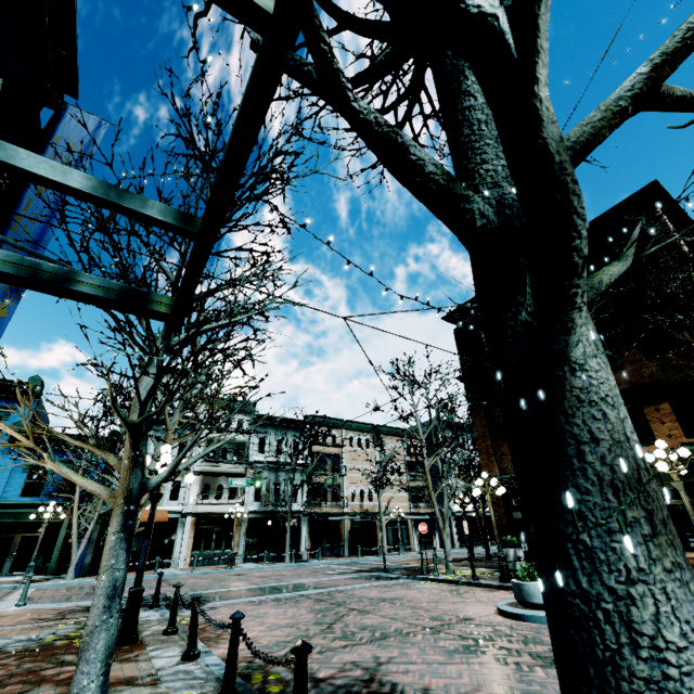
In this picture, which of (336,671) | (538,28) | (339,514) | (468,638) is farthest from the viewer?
(339,514)

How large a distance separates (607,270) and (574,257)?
3.66 feet

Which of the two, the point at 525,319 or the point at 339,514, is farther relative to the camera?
the point at 339,514

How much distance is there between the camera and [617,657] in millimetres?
686

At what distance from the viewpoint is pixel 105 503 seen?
22.6 m

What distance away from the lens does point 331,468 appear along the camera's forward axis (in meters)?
32.5

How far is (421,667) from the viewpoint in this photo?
530 centimetres

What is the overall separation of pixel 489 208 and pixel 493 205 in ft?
0.21

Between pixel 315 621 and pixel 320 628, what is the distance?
0.70 metres

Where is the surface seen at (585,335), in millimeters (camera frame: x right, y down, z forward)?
(668, -32, 974)

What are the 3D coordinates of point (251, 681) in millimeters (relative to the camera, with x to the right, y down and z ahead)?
(-1375, 4794, 4973)

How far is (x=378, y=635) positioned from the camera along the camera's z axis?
699cm

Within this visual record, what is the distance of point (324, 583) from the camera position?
47.6 feet

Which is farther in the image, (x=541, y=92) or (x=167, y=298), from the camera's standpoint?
(x=167, y=298)

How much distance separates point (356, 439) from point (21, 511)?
25.0 meters

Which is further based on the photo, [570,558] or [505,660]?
[505,660]

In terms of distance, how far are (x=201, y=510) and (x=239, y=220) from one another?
25296mm

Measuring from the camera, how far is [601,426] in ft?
2.81

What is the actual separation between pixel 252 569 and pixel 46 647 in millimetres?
16942

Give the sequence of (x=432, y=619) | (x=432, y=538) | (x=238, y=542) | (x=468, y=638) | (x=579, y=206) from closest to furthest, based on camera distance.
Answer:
(x=579, y=206)
(x=468, y=638)
(x=432, y=619)
(x=238, y=542)
(x=432, y=538)

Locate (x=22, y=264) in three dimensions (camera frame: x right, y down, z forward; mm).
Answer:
(-1879, -480, 2008)

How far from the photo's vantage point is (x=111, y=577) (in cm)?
418

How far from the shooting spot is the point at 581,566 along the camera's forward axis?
0.77 meters
